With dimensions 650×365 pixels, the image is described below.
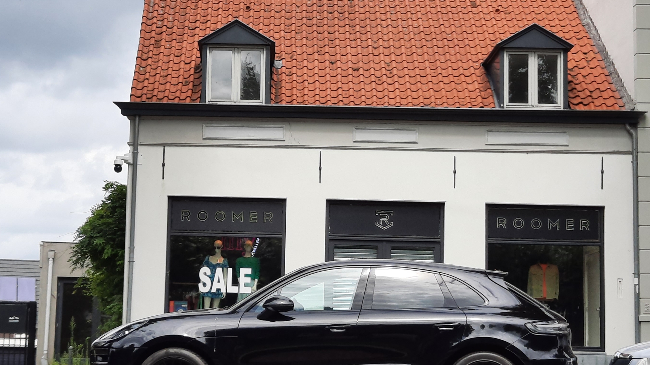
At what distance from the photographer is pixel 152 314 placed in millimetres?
16051

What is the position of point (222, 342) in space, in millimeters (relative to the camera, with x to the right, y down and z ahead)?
(-968, 1514, 8607)

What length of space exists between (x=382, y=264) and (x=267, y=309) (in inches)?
50.2

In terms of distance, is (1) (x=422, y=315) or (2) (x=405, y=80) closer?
(1) (x=422, y=315)

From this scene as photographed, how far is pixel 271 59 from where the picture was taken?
17.1 metres

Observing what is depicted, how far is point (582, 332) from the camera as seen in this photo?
16.4m

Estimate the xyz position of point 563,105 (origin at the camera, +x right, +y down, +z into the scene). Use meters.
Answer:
(4.32, -1.39, 16.74)

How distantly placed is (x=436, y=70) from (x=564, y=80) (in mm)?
2425

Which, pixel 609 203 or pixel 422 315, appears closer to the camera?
pixel 422 315

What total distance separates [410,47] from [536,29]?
2.59 meters

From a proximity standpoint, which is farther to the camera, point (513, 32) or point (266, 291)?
point (513, 32)

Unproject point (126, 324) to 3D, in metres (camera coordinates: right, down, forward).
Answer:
(-1.91, 1.37, 8.72)

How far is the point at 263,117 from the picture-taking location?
16.6 metres

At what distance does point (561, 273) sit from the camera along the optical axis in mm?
16591

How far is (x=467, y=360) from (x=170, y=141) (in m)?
9.23

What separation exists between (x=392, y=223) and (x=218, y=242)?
315cm

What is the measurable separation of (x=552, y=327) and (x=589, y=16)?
12.0m

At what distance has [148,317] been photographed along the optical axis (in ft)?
29.0

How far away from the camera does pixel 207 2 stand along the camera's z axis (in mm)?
19080

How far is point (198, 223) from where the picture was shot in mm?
16341

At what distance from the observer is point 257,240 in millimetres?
16352
